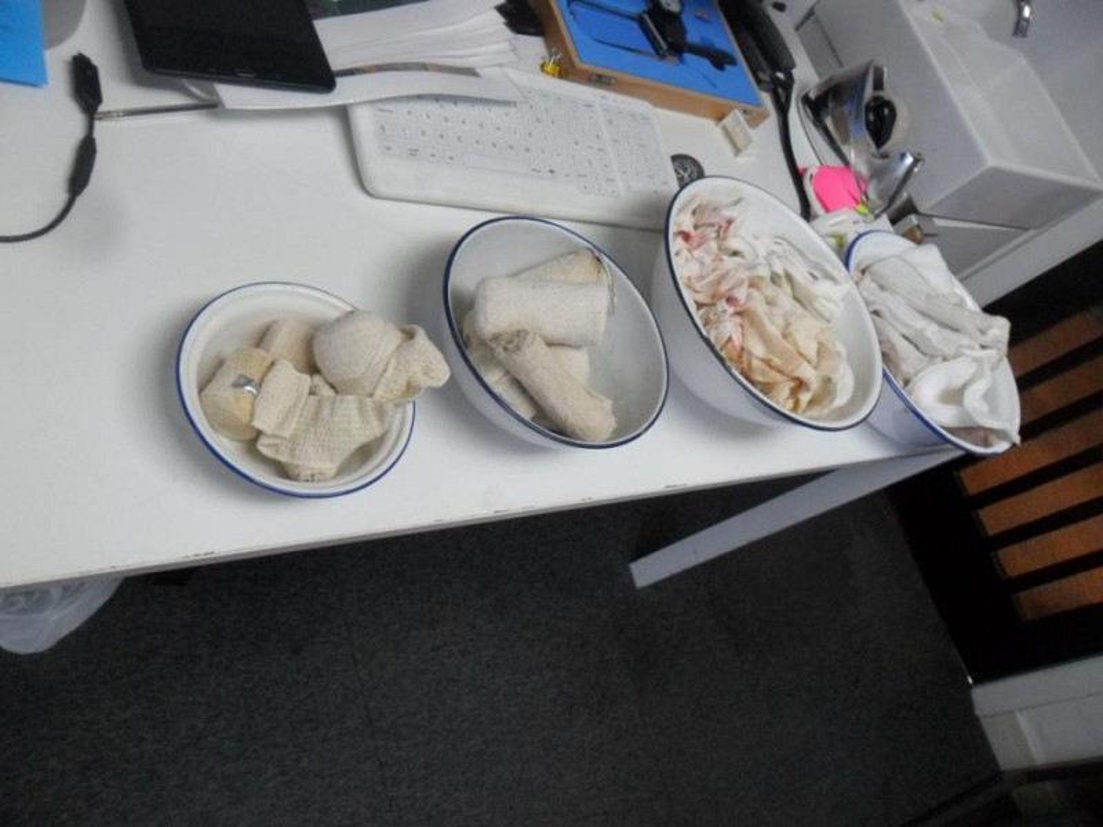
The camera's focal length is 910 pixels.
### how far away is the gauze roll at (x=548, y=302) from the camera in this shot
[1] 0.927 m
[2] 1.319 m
[1] 0.927 m

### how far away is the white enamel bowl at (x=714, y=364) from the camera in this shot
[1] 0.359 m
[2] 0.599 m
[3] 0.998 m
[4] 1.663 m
[3] 0.998 m

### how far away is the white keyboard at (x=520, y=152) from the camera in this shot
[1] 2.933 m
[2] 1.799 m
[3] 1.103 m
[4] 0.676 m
[3] 1.103 m

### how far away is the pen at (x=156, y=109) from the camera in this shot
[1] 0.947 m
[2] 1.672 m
[1] 0.947 m

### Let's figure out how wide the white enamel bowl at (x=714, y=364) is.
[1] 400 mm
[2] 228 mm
[2] 228 mm

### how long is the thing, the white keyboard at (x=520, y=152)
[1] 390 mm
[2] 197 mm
[1] 390 mm

